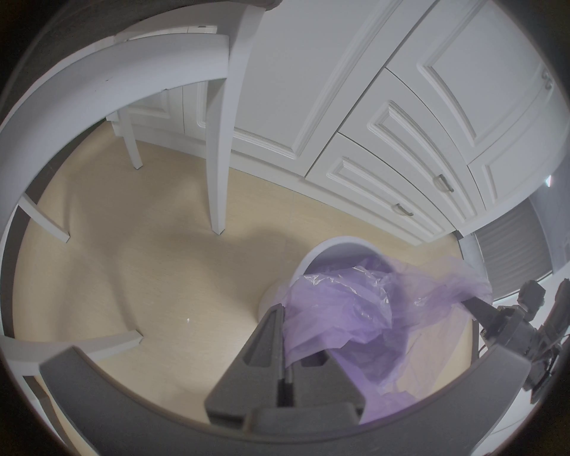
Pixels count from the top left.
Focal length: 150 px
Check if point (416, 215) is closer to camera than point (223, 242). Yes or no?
No.
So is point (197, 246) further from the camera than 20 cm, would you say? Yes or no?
Yes.
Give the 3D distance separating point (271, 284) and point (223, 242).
About 16.6 cm.
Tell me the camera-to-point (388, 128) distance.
About 28.3 cm.
